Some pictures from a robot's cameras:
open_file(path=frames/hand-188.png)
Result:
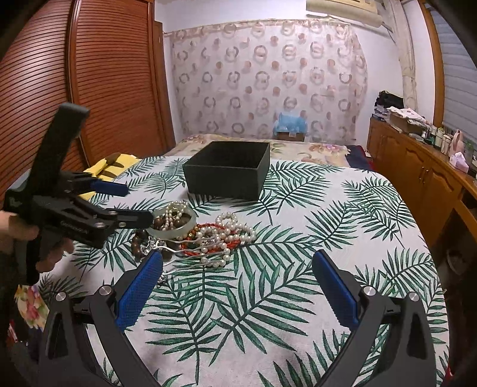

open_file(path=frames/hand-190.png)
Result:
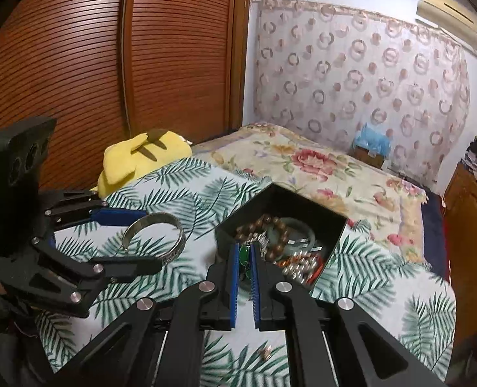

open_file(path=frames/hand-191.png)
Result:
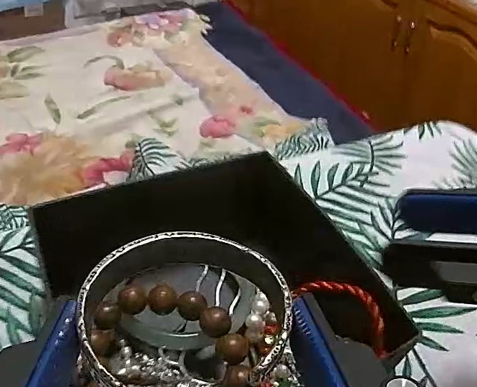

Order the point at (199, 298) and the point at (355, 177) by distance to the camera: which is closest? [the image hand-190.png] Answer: The point at (199, 298) is nearer the lens.
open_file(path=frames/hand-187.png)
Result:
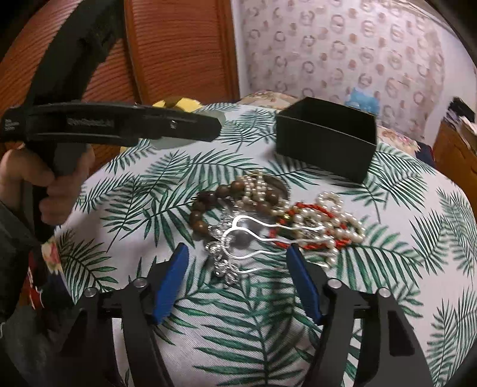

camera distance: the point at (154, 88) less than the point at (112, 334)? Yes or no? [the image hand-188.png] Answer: no
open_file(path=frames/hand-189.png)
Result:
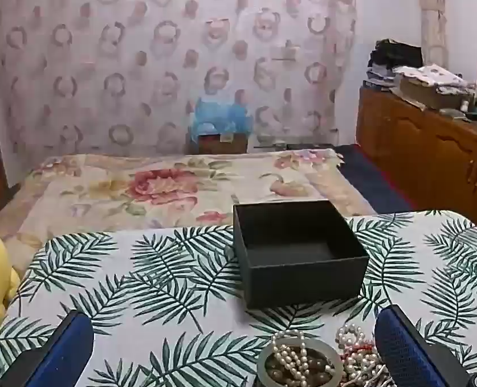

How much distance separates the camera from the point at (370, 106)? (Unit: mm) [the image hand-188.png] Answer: Close to 1523 mm.
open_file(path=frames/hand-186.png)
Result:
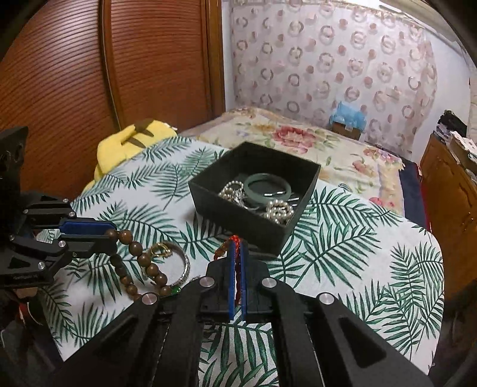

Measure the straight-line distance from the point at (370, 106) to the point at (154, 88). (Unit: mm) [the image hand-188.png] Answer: Straight line: 2247 mm.
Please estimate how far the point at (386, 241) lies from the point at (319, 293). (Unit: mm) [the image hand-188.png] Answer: Estimated: 137 mm.
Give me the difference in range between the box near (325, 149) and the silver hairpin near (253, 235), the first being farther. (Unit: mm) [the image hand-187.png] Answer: The box near (325, 149) sits 40 mm further back.
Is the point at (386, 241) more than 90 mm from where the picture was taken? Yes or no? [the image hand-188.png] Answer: yes
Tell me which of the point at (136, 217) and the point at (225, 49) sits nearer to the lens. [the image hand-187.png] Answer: the point at (136, 217)
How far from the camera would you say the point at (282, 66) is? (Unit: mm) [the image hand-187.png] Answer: Somewhere near 1642 mm.
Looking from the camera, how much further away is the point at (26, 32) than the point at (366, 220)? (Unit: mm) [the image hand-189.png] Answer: The point at (26, 32) sits 1207 mm further back.
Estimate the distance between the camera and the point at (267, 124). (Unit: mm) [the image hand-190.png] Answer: About 1435 mm from the camera.
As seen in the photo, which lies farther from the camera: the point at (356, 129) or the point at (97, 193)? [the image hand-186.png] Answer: The point at (356, 129) is more distant.
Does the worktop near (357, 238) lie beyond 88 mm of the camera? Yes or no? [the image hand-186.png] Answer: yes
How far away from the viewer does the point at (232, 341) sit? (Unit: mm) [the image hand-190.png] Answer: 170 mm.
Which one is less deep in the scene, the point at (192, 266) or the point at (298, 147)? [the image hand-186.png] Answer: The point at (192, 266) is closest.
